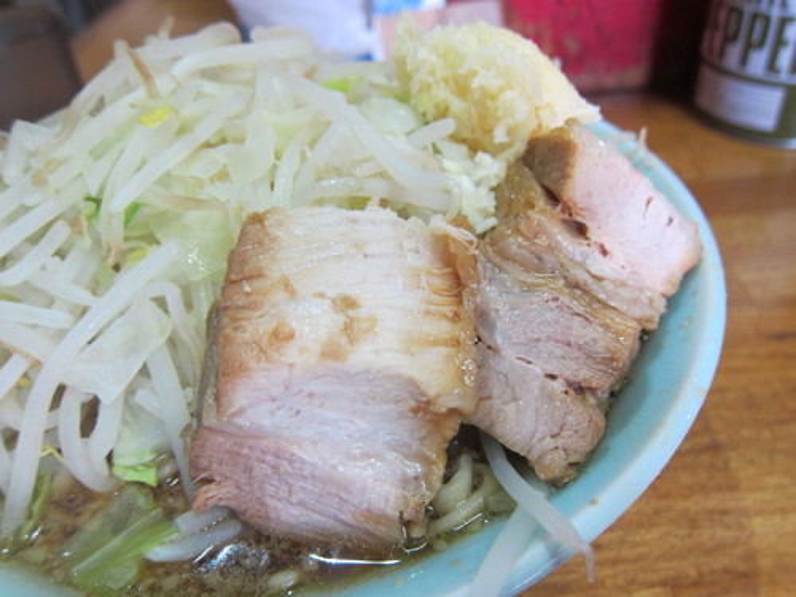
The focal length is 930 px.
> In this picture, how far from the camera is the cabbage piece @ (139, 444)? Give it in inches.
It's about 8.8 inches away.
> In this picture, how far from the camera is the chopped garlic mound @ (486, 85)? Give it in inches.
It's about 9.8 inches away.
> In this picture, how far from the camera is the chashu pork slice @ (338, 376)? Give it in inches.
It's about 7.6 inches away.
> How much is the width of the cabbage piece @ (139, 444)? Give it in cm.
It measures about 1.3 centimetres.
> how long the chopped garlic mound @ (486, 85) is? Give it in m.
Maybe 0.058 metres.
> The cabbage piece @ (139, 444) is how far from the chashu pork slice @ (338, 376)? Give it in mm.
Around 62 millimetres, point to point.
